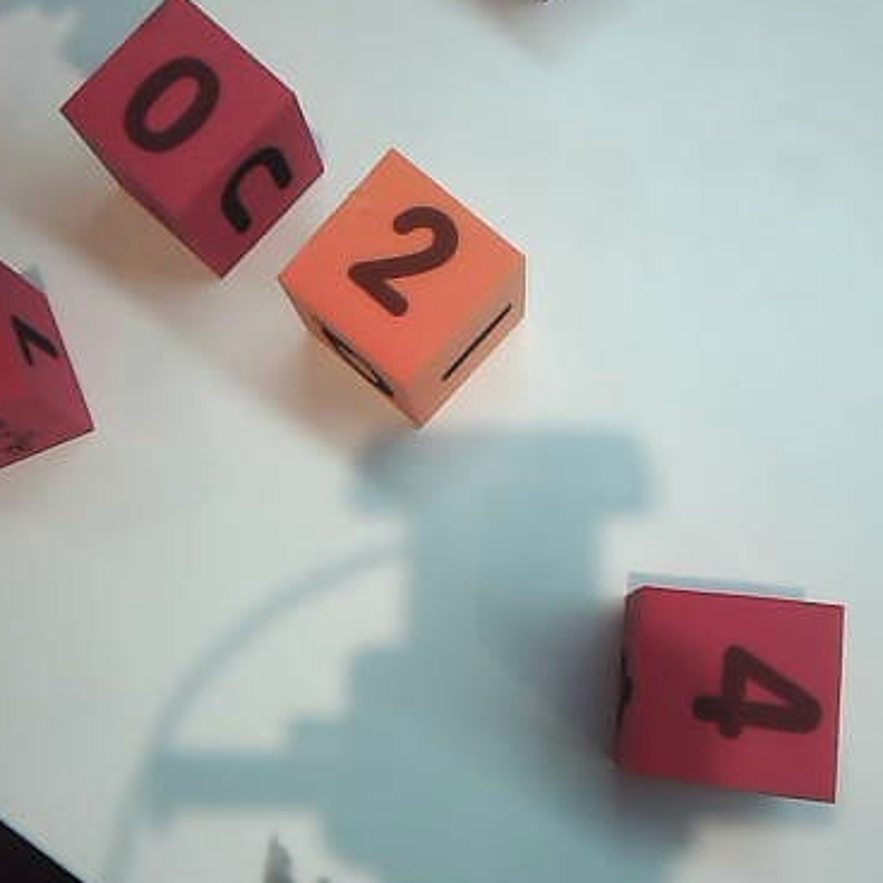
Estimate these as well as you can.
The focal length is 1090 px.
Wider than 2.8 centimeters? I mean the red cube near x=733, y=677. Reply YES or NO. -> YES.
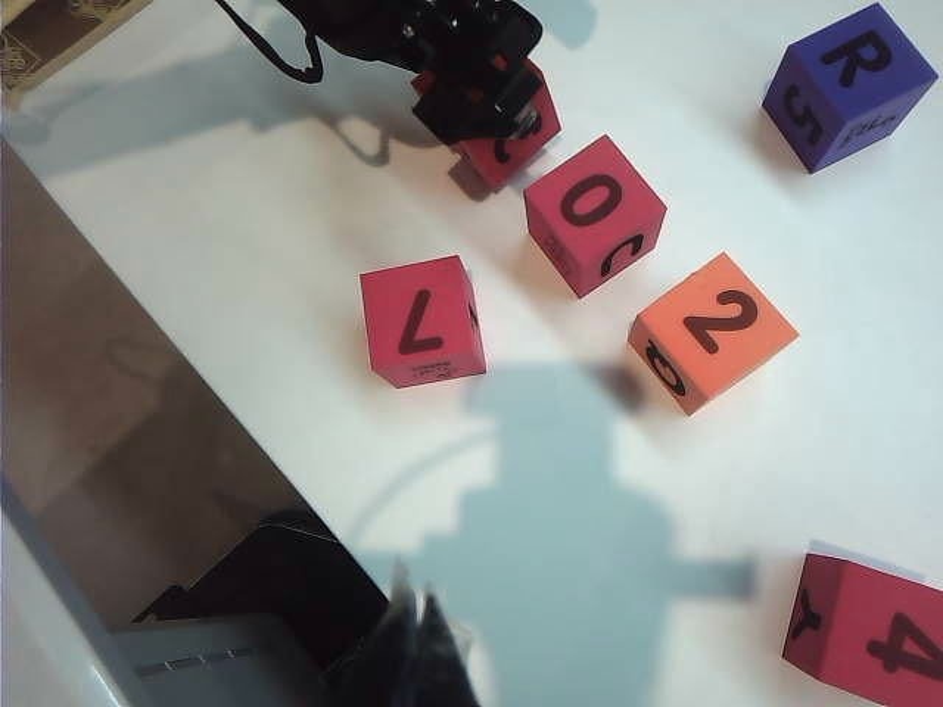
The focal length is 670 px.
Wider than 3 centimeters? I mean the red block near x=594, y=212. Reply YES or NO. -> YES.
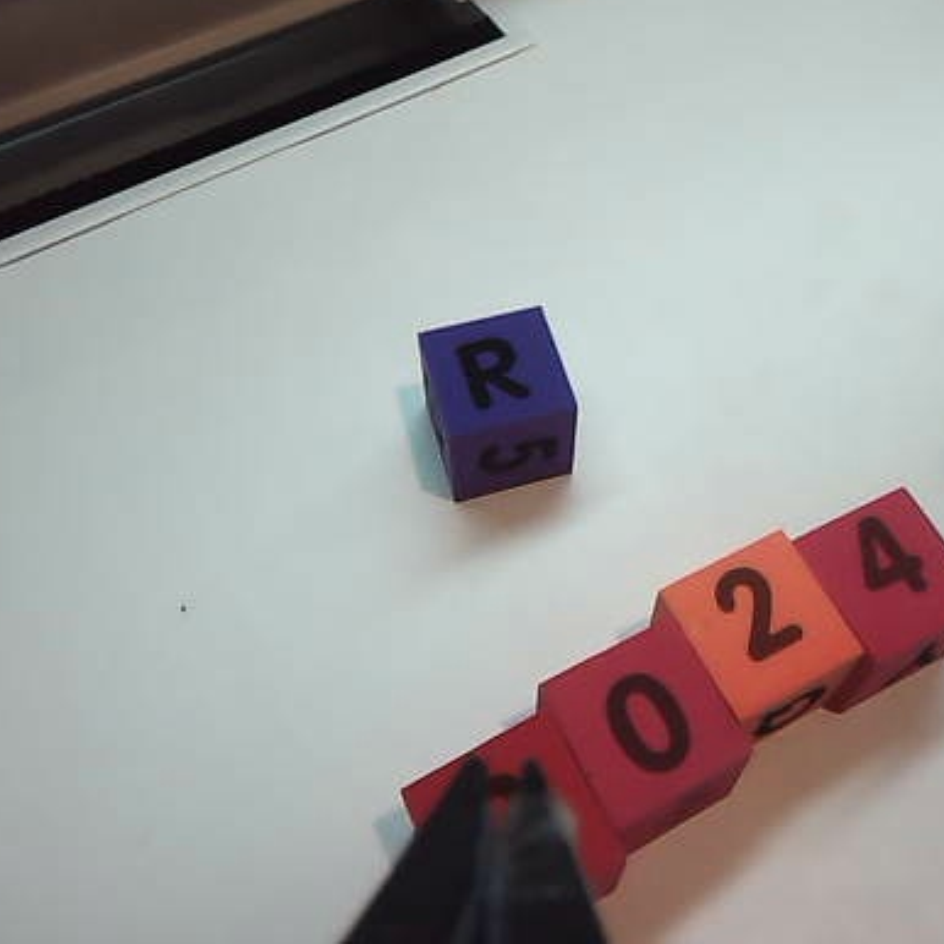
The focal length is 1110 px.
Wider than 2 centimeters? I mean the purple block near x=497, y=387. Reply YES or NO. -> YES.
